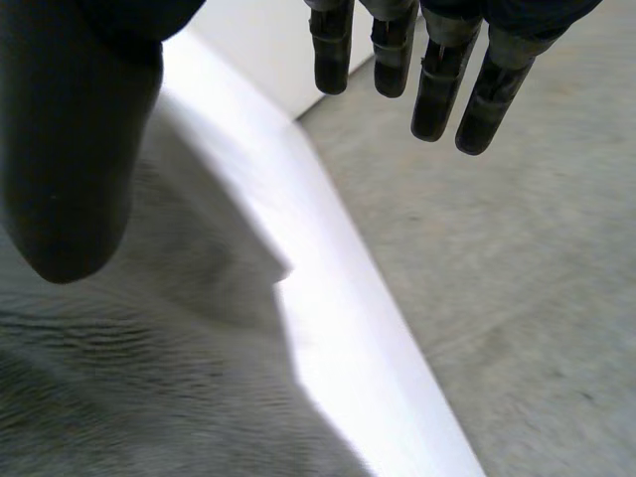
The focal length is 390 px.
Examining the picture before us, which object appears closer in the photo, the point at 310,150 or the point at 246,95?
the point at 246,95

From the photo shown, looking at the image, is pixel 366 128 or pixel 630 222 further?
pixel 366 128

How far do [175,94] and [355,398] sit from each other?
35.7cm

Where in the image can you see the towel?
(118, 398)

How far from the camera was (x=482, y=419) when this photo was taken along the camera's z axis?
21.77 inches

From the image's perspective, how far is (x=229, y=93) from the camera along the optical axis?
0.585 meters

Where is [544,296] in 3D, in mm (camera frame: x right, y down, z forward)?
(326, 87, 553)

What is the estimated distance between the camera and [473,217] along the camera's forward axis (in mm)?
632

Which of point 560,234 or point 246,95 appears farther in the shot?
point 246,95

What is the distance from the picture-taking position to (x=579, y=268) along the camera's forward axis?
538mm

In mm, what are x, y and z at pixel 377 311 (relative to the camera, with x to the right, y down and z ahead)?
(88, 108, 553)

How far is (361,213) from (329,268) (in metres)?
0.274

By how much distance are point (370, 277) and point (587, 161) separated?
0.361 metres

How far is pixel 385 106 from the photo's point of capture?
77.8 centimetres

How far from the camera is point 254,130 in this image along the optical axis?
1.885 feet

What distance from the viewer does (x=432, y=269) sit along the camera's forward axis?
2.117ft

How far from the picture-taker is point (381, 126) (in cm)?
77.0

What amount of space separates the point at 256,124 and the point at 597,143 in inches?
19.84
